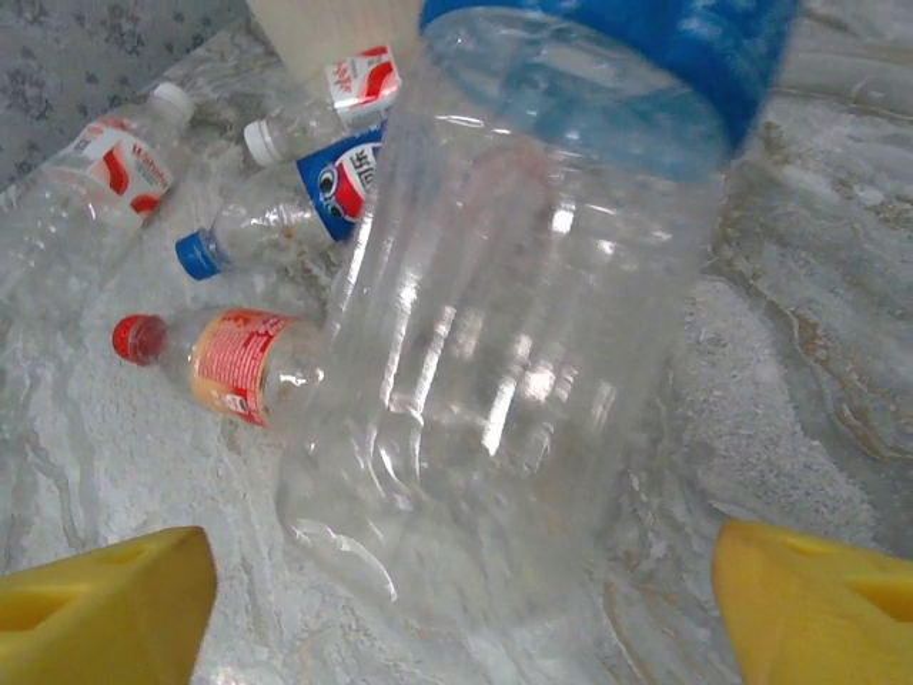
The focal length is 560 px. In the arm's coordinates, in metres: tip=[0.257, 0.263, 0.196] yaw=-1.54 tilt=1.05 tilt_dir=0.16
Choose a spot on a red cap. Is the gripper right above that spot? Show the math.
Red cap: pixel (137, 338)
Where the gripper would land: (552, 650)
Error right in the image ≈ -0.221 m
Error up in the image ≈ 0.163 m
Image right, in the arm's axes = (cos(yaw), sin(yaw)) = (cos(-1.54), sin(-1.54)) = (0.031, -1.000)
Image up, in the arm's axes = (-sin(yaw), cos(yaw)) = (1.000, 0.031)
Move = error right × image right + error up × image up = -0.221 × (0.031, -1.000) + 0.163 × (1.000, 0.031) = (0.156, 0.226) m
Target = tip + move = (0.257, 0.263) + (0.156, 0.226) = (0.413, 0.489) m
Distance to move = √(0.156² + 0.226²) = 0.275 m
Lined up (within 0.02 m)? 0.275 ≥ 0.02, so no
